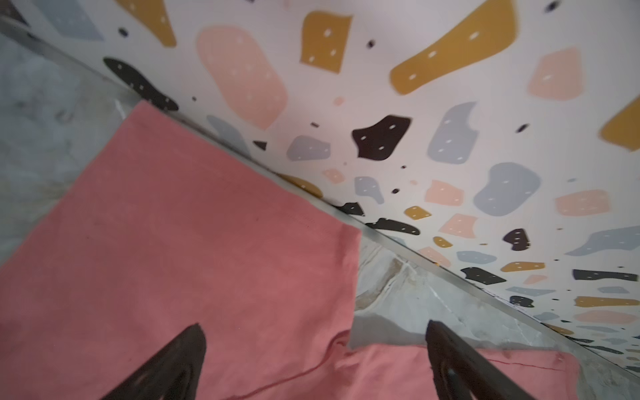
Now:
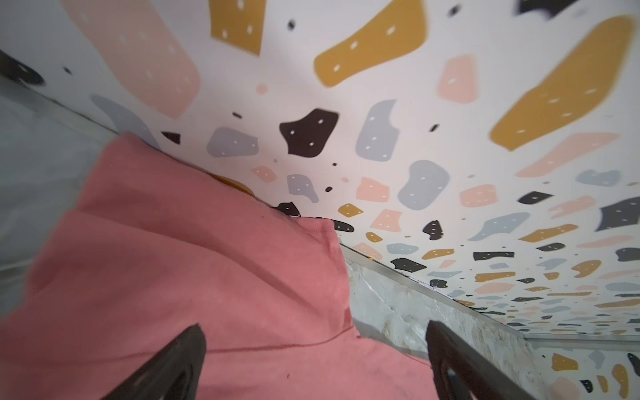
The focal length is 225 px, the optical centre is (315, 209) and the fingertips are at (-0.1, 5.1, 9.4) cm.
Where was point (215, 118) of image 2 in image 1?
[296, 128]
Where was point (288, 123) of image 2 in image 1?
[360, 129]
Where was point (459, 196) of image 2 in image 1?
[554, 202]
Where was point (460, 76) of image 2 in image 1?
[558, 71]
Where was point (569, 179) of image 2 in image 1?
out of view
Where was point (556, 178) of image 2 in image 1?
out of view
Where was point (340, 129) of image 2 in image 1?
[412, 133]
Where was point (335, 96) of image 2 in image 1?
[409, 102]
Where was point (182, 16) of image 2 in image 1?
[280, 49]
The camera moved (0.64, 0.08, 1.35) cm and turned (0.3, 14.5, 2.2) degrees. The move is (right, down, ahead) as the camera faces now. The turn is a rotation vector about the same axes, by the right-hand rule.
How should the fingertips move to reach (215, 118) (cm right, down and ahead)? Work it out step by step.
Same point in image 1: (296, 128)
Lens distortion: small
Without the rotation = (296, 128) rotated by (-0.3, -14.5, -2.2) degrees = (233, 127)
Disparity in x = 233 - 215 = 18 px
Pixels from centre = 233 - 315 = -82 px
Depth = (focal length × move right - pixels from centre × move ahead) / disparity = (225 × 0.64 - (-82) × 1.35) / 18 = (144 - (-110.7)) / 18 = 254.7 / 18 = 14.1 cm
Right of the camera ≈ -6.4 cm
Down from the camera ≈ -5.4 cm
Offset = (right, down, depth) - fingertips = (-6.4, -5.4, 14.1) - (-0.1, 5.1, 9.4) = (-6.3, -10.5, 4.7) cm
Between the fingers? no
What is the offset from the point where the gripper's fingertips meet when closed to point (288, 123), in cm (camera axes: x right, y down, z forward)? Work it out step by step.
Same point in image 1: (360, 129)
Lens distortion: small, but non-square pixels can throw off triangulation
Estimated depth ≈ 14.2 cm
Right of the camera ≈ -1.8 cm
Down from the camera ≈ -5.1 cm
Offset = (right, down, depth) - fingertips = (-1.8, -5.1, 14.2) - (-0.1, 5.1, 9.4) = (-1.7, -10.2, 4.8) cm
Between the fingers? no
